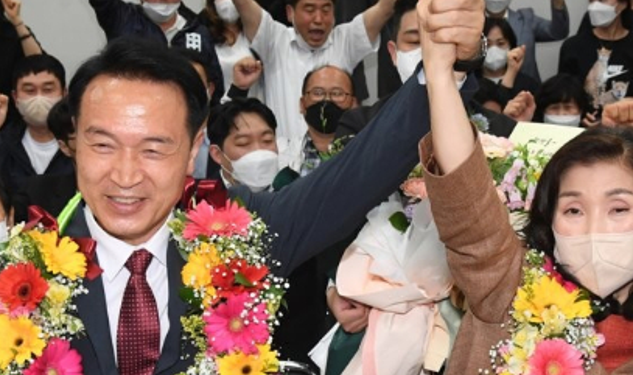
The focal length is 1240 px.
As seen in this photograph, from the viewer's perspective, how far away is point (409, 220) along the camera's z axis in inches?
144

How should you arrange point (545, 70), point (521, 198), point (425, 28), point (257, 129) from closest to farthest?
point (425, 28), point (521, 198), point (257, 129), point (545, 70)

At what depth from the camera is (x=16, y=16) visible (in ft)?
25.0

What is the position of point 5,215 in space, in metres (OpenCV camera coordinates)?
(-1.03, 0.09, 4.15)

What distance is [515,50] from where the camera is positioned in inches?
281

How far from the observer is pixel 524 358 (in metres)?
2.68

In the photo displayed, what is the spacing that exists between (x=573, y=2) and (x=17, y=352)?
7828 millimetres

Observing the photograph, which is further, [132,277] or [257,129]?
[257,129]

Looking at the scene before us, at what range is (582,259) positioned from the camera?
262cm

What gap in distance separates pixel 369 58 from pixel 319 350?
18.0 feet

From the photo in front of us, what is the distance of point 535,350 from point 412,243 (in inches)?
37.1

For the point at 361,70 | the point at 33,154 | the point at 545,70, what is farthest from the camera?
the point at 545,70

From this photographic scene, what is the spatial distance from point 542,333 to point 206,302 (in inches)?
28.8

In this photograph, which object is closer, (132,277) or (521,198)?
(132,277)

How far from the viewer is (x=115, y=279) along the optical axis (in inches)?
100

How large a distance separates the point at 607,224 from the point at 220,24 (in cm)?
578

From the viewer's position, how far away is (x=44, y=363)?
2.48 metres

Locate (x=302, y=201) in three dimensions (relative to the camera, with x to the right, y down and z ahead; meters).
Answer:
(-0.03, 0.03, 2.53)

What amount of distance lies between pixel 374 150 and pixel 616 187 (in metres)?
0.57

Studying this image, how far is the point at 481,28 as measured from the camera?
2318 millimetres

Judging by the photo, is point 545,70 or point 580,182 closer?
point 580,182

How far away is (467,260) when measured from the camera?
260cm

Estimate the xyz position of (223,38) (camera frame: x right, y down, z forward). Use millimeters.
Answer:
(-603, -965, 8105)
